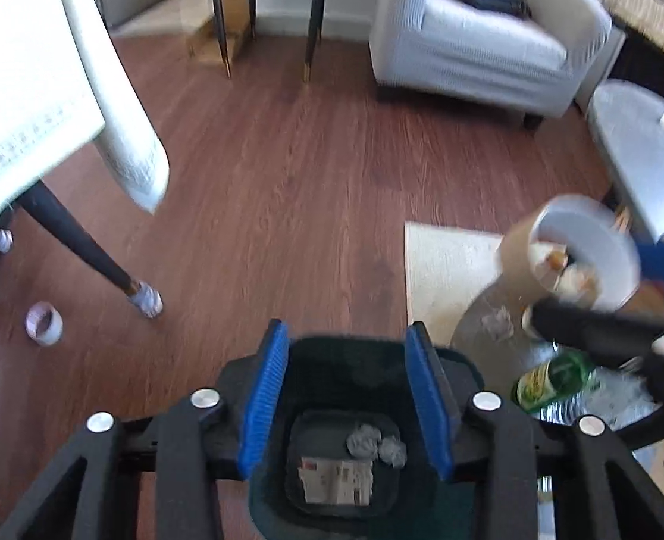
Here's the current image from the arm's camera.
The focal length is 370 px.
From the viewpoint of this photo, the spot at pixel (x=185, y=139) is 938 mm away.
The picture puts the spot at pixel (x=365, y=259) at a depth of 757 mm.
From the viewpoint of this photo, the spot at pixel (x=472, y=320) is 543 mm away.
